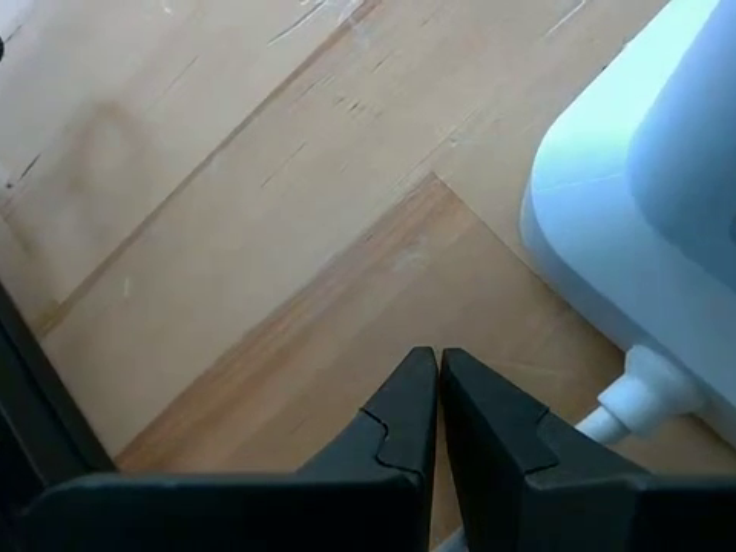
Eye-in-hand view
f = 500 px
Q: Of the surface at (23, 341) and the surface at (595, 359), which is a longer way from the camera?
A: surface at (23, 341)
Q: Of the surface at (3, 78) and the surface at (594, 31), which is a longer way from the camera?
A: surface at (3, 78)
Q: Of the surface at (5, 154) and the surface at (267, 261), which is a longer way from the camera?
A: surface at (5, 154)
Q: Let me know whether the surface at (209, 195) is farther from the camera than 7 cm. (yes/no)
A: Yes
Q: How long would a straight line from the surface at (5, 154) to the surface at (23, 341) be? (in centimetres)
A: 6.4
